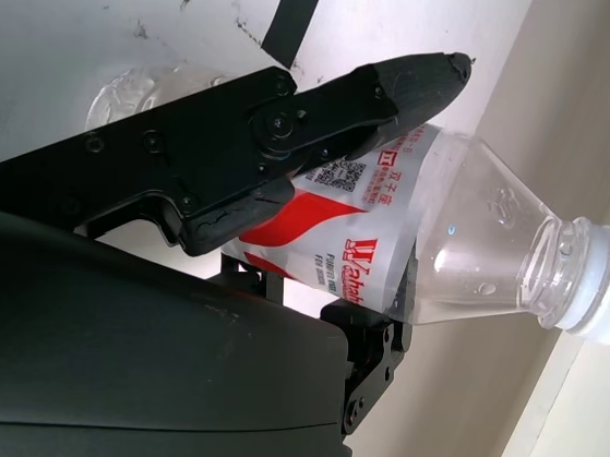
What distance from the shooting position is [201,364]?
0.221 ft

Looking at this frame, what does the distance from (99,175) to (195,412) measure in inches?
1.63

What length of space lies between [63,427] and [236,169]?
1.85 inches

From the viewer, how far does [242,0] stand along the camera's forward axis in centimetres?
19.1

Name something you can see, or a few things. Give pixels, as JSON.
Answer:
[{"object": "bottle", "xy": [463, 230]}]

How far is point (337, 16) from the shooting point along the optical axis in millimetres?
243

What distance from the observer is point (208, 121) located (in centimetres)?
7.9

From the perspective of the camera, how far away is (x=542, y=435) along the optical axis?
0.683 metres

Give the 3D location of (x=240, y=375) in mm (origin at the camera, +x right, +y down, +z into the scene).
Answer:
(-11, 25, 74)

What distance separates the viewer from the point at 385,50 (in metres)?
0.300

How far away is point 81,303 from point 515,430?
0.821m

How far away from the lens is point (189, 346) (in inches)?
2.58

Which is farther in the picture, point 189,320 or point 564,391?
point 564,391

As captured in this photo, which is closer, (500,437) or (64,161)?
(64,161)

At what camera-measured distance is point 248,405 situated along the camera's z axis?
0.249 ft

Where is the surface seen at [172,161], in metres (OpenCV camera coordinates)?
(-0.023, -0.012, 0.076)

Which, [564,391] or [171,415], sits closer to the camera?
[171,415]
